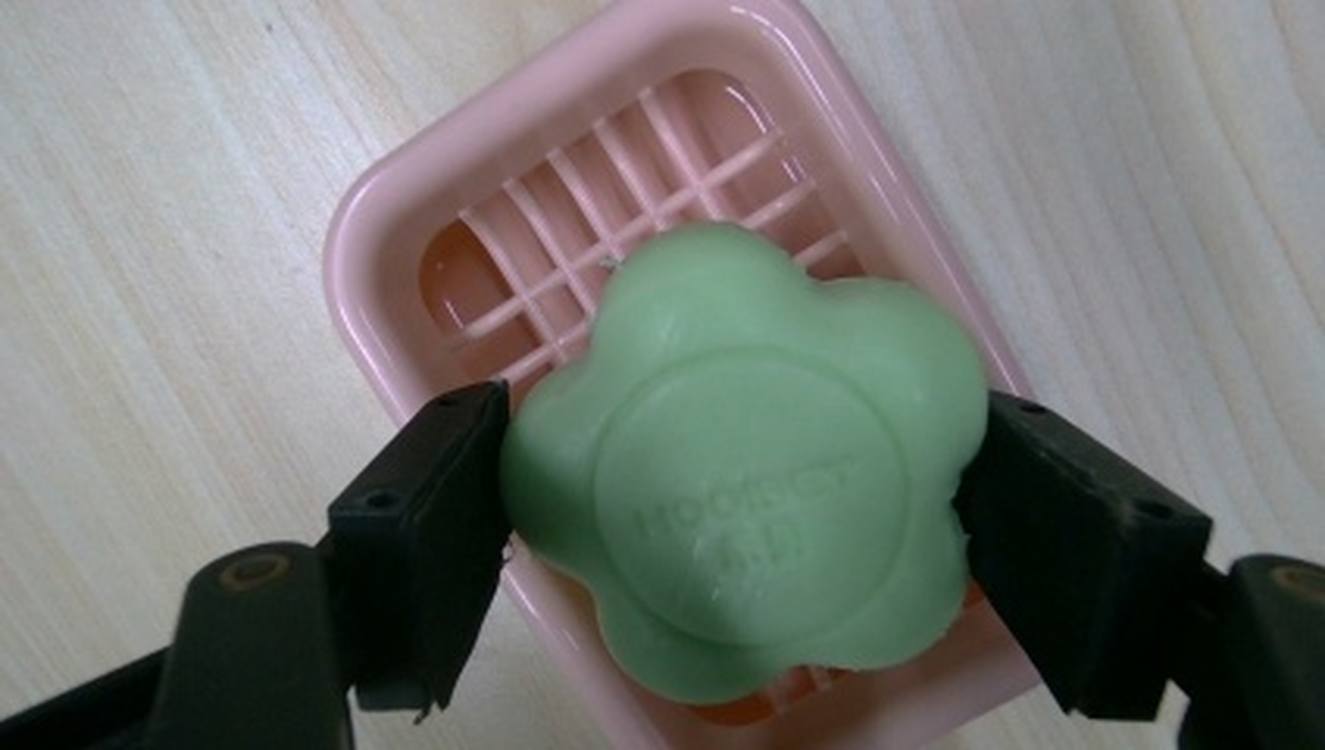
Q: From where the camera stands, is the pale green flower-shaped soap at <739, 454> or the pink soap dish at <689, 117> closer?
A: the pale green flower-shaped soap
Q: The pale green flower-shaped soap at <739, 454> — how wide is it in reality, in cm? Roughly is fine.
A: approx. 5cm
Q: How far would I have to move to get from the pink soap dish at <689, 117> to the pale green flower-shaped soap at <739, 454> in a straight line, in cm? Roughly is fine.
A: approx. 7cm
